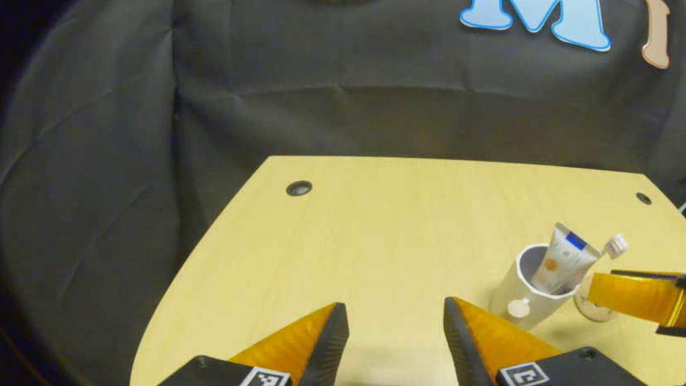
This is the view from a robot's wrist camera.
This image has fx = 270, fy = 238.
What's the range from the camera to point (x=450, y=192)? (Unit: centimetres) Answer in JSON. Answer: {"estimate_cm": 54.3}
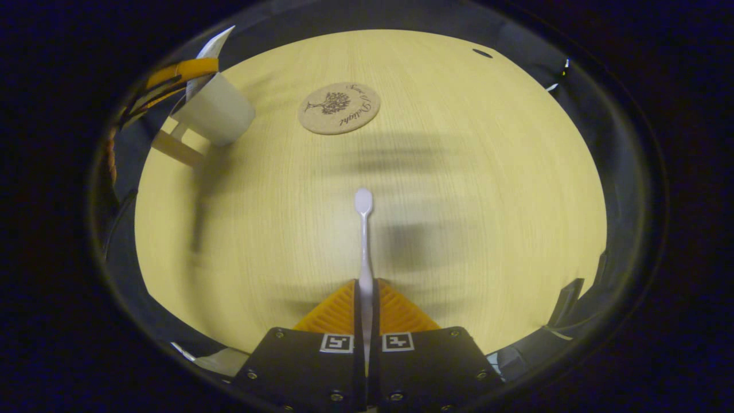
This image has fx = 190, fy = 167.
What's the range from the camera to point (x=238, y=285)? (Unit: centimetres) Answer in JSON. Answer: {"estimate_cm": 16.5}
